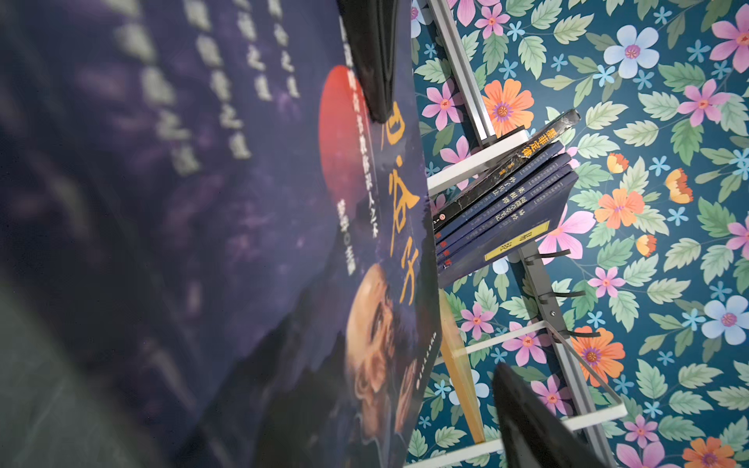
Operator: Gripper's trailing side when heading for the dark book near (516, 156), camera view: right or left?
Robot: left
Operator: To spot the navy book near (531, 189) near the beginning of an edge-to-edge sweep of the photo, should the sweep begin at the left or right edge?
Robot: right
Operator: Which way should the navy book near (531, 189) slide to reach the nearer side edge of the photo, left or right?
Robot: right
